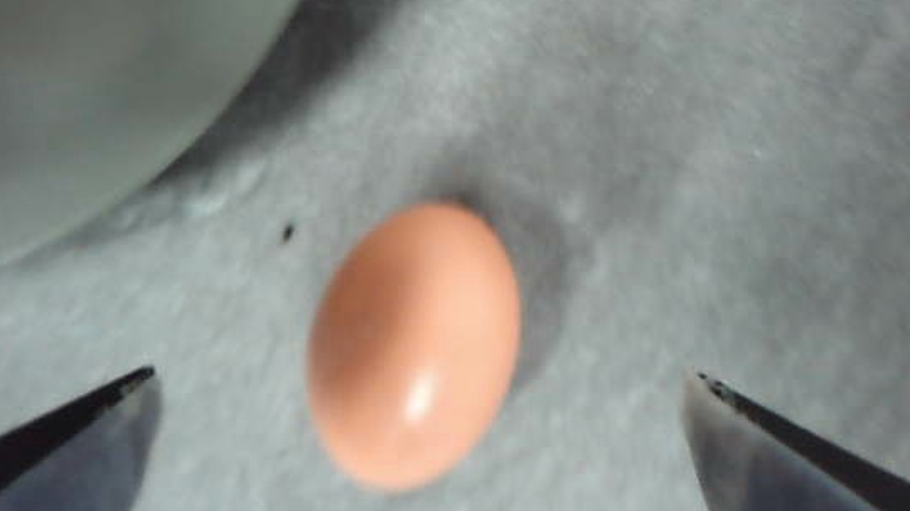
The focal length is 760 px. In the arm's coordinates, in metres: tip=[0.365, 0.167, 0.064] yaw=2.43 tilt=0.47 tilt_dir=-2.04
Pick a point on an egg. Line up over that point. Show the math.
Egg: at (417, 344)
Spot straight below the gripper: (445, 382)
Gap right in the image ≈ -0.005 m
Gap up in the image ≈ 0.007 m
Image right, in the arm's axes = (cos(yaw), sin(yaw)) = (cos(2.43), sin(2.43)) = (-0.757, 0.653)
Image up, in the arm's axes = (-sin(yaw), cos(yaw)) = (-0.653, -0.757)
Move = gap right * image right + gap up * image up = -0.005 * (-0.757, 0.653) + 0.007 * (-0.653, -0.757) = (-0.001, -0.009) m
Target = tip + move = (0.365, 0.167) + (-0.001, -0.009) = (0.364, 0.158) m
Distance to move = sqrt((-0.001)^2 + (-0.009)^2) = 0.009 m
Already lined up (within 0.02 m)? 0.009 < 0.02, so yes
